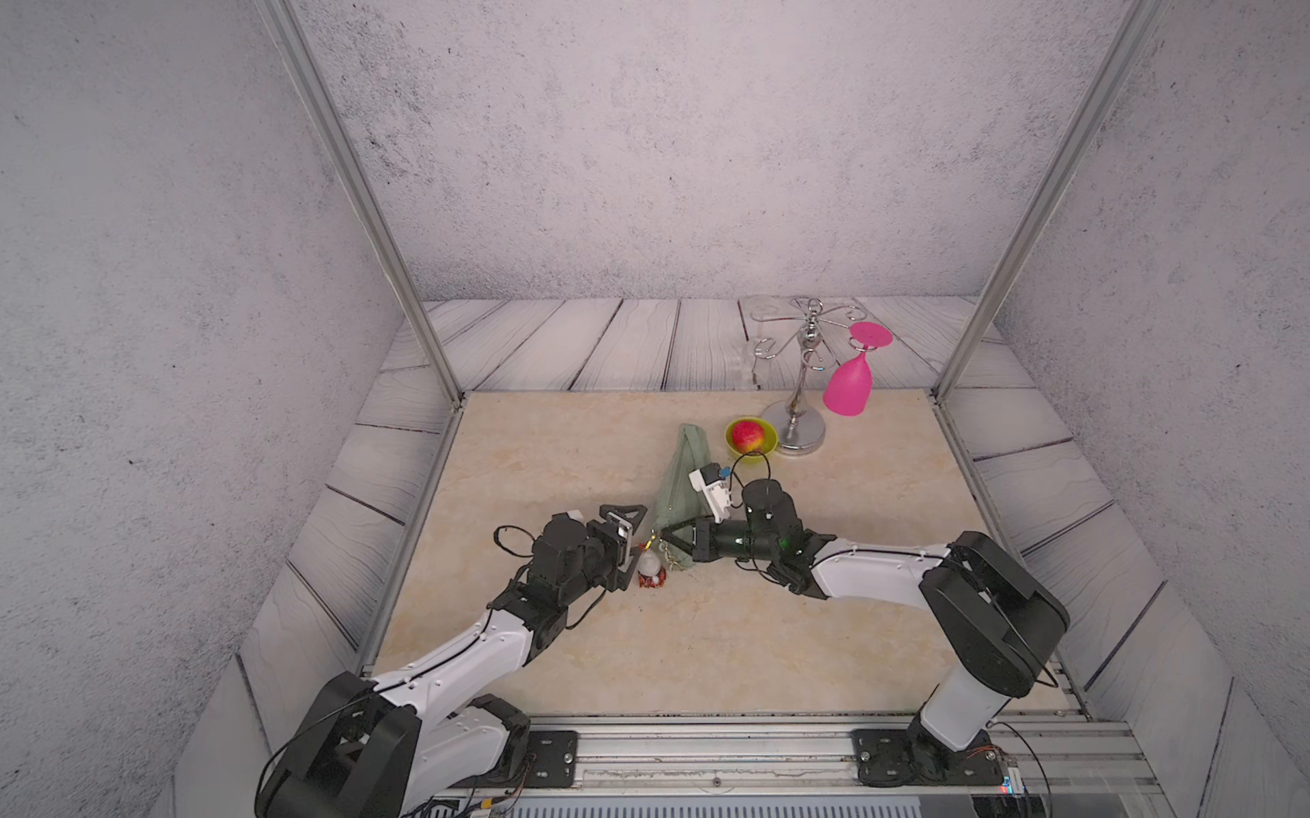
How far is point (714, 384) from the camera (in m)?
1.259
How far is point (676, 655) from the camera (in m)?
0.848
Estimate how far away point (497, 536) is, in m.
0.664
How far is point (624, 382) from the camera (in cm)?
125.5
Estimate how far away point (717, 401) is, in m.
1.226
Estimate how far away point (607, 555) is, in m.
0.747
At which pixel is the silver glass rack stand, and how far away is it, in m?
(797, 427), 1.148 m
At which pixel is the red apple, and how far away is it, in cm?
(749, 437), 106.5 cm
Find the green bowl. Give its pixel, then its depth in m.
(751, 440), 1.068 m
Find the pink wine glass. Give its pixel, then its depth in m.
(847, 391), 0.992 m
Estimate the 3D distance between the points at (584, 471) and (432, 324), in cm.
46.2
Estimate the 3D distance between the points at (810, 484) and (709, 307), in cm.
42.8
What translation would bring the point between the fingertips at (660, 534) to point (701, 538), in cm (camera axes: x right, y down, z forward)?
6.3, -0.3, -5.1
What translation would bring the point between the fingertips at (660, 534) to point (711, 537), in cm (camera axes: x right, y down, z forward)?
7.7, -0.9, -7.1
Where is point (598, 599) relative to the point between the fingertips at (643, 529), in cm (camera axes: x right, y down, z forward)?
-5.9, 8.0, -10.4
